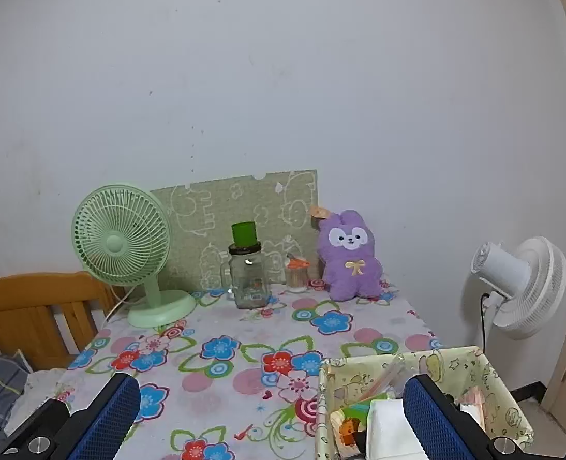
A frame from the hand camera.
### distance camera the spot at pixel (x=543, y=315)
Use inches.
21.4 in

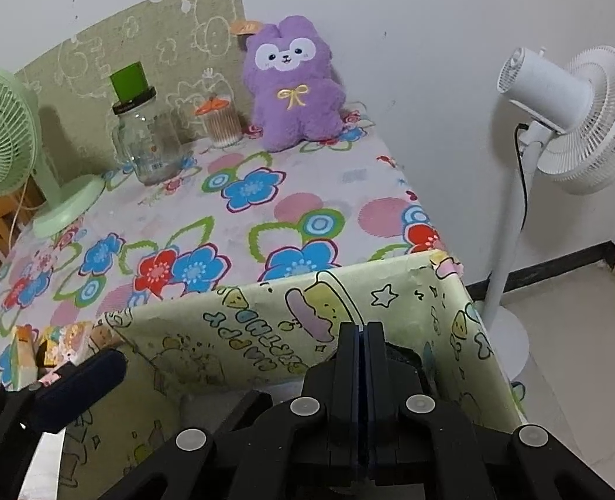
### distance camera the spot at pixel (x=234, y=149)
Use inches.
21.2 in

